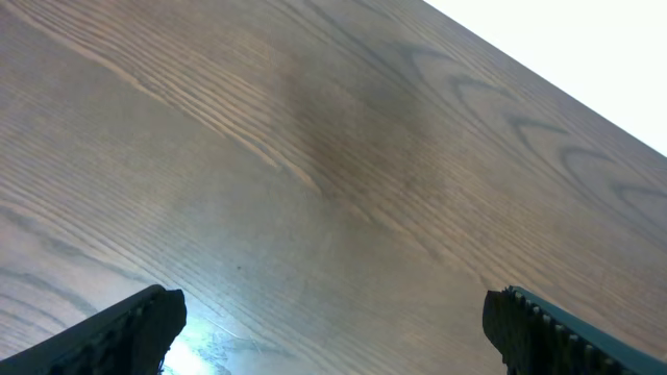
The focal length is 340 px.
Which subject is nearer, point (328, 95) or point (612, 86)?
point (328, 95)

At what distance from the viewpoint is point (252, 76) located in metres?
0.444

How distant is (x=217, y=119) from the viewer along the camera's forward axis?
16.69 inches

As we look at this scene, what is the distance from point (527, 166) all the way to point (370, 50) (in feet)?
0.949

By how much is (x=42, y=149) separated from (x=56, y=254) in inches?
4.75

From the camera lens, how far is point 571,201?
50.6 centimetres

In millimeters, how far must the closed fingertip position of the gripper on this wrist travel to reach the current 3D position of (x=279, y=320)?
327

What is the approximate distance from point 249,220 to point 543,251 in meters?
0.409

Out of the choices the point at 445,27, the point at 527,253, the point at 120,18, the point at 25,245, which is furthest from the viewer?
the point at 445,27

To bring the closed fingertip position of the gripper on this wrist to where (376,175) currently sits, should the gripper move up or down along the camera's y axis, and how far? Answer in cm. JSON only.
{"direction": "up", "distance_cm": 5.0}

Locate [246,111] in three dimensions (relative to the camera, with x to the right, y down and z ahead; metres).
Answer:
(-0.115, -0.097, 0.433)

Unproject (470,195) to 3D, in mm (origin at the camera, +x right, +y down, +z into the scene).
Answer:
(188, 11, 473)

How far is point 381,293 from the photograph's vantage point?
16.60 inches

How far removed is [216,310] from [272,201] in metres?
0.140

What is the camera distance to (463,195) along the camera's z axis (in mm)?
471

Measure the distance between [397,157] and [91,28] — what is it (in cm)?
42.1

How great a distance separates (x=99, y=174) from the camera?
385 millimetres

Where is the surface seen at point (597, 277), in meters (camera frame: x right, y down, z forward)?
(0.381, 0.131, 0.488)

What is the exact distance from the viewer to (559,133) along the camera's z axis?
0.526 meters

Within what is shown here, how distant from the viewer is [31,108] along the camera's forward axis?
0.384 m

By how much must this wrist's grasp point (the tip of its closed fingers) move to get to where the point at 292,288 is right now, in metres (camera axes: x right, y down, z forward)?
(-0.051, 0.085, 0.307)

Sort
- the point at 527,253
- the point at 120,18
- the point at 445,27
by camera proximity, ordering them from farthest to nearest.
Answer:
the point at 445,27
the point at 527,253
the point at 120,18

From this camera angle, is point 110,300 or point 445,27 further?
point 445,27

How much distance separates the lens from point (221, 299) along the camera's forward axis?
0.385 meters

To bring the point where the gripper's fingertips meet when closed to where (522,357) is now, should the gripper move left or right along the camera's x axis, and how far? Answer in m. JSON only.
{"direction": "right", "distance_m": 0.046}

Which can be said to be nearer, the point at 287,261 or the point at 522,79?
the point at 287,261

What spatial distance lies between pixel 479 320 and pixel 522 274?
0.300 feet
